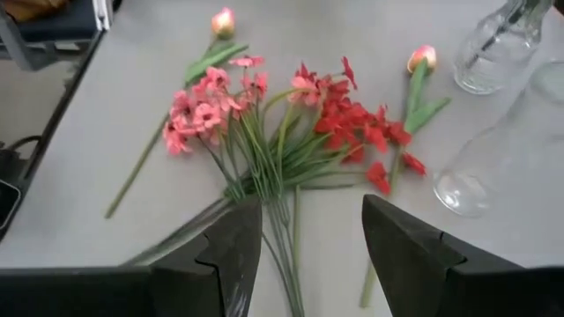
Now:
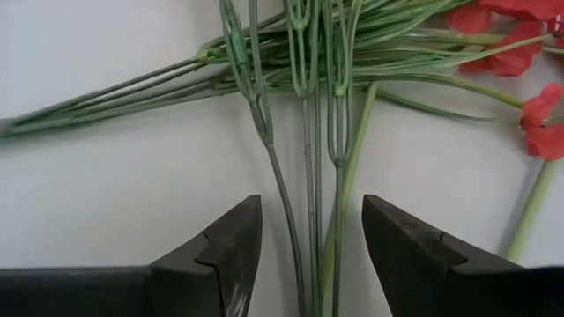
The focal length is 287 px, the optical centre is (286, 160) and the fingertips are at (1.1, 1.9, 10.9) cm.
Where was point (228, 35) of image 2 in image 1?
[230, 186]
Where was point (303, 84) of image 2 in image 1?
[264, 198]
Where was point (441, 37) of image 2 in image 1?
[324, 154]
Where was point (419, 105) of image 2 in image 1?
[321, 187]
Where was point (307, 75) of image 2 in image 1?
[264, 194]
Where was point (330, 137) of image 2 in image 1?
[282, 216]
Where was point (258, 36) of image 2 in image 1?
[241, 182]
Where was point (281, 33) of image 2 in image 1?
[250, 178]
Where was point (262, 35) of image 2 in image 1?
[242, 180]
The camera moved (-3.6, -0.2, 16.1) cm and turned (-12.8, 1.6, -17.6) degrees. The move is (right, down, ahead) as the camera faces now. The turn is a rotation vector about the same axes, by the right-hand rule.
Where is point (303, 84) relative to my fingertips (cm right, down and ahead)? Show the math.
Same point in image 1: (264, 198)
Lens distortion: small
With the camera's turn undone = (264, 198) rotated by (12.8, -1.6, 17.6) degrees = (255, 125)
Parallax in x = 255 − 303 = -48 px
Pixels from centre = 255 − 286 = -31 px
Depth = (focal length × move right − pixels from centre × move ahead) ÷ parallax = (287 × (-3.6) − (-31) × 16.1) ÷ (-48) = (-1033.2 − (-499.1)) ÷ (-48) = -534.1 ÷ (-48) = 11.1 cm
Right of the camera = (x − centre x) × depth ÷ focal length = (303 − 286) × 11.1 ÷ 287 = 0.7 cm
Down from the camera = (y − centre y) × depth ÷ focal length = (84 − 160) × 11.1 ÷ 287 = -2.9 cm
From the fingertips = (right, down, depth) − fingertips = (0.7, -2.9, 11.1) − (1.1, 1.9, 10.9) = (-0.4, -4.8, 0.2) cm
Between the fingers? no
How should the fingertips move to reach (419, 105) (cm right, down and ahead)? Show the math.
Same point in image 1: (321, 187)
Lens distortion: small
With the camera's turn undone = (321, 187) rotated by (12.8, -1.6, 17.6) degrees = (313, 132)
Parallax in x = 313 − 419 = -106 px
Pixels from centre = 313 − 286 = 27 px
Depth = (focal length × move right − pixels from centre × move ahead) ÷ parallax = (287 × (-3.6) − 27 × 16.1) ÷ (-106) = (-1033.2 − 434.7) ÷ (-106) = -1467.9 ÷ (-106) = 13.8 cm
Right of the camera = (x − centre x) × depth ÷ focal length = (419 − 286) × 13.8 ÷ 287 = 6.4 cm
Down from the camera = (y − centre y) × depth ÷ focal length = (105 − 160) × 13.8 ÷ 287 = -2.6 cm
From the fingertips = (right, down, depth) − fingertips = (6.4, -2.6, 13.8) − (1.1, 1.9, 10.9) = (5.3, -4.5, 2.9) cm
Between the fingers? no
